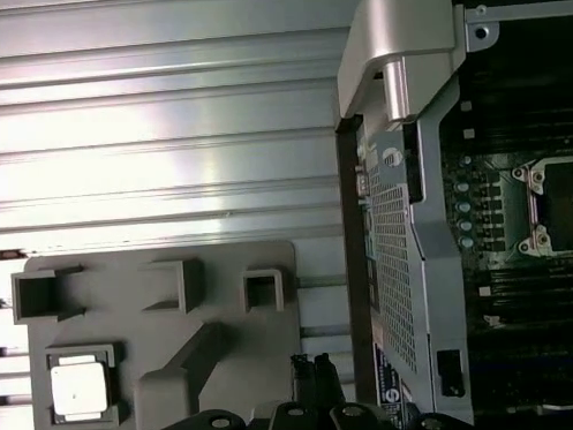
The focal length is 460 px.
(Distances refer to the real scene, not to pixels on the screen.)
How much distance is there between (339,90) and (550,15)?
0.438ft

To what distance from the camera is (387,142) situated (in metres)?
0.210

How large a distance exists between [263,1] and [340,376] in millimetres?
304

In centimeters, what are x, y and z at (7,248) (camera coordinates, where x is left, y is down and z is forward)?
(22.9, 2.8, 37.0)

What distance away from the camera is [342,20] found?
0.363 meters

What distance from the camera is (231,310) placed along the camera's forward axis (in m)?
0.358

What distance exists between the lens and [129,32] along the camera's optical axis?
37.0 centimetres

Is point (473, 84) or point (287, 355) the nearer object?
point (473, 84)

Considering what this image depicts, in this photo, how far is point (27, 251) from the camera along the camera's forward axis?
37.0 cm

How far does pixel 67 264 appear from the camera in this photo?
36.3cm

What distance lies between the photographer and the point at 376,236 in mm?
301

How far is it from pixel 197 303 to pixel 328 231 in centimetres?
11.6

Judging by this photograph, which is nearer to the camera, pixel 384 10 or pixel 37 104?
pixel 384 10

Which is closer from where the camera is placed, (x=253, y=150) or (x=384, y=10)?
(x=384, y=10)

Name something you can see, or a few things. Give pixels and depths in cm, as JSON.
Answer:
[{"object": "desk", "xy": [148, 111], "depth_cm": 36.8}, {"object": "chip", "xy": [77, 389], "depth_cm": 34.3}]

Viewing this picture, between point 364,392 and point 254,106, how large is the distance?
237mm

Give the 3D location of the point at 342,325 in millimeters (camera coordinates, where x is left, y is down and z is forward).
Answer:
(-44, 87, 358)

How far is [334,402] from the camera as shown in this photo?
5.04 inches
